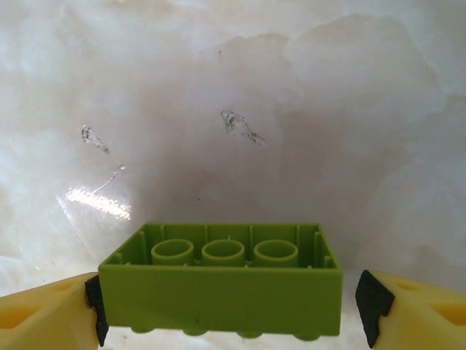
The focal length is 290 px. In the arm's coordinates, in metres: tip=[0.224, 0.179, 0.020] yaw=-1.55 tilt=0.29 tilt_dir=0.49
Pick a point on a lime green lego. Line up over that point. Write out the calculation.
Lime green lego: at (251, 281)
Spot straight below the gripper: (235, 286)
Gap right in the picture ~ 0.006 m
Gap up in the picture ~ 0.014 m
Picture right, in the arm's axes = (cos(yaw), sin(yaw)) = (cos(-1.55), sin(-1.55)) = (0.021, -1.000)
Picture up, in the arm's axes = (-sin(yaw), cos(yaw)) = (1.000, 0.021)
Move = gap right * picture right + gap up * picture up = 0.006 * (0.021, -1.000) + 0.014 * (1.000, 0.021) = (0.014, -0.006) m
New position = tip + move = (0.224, 0.179) + (0.014, -0.006) = (0.238, 0.173) m
Length of the move = sqrt(0.014**2 + (-0.006)**2) = 0.015 m
Lined up before the move (within 0.02 m)? 0.015 < 0.02, so yes
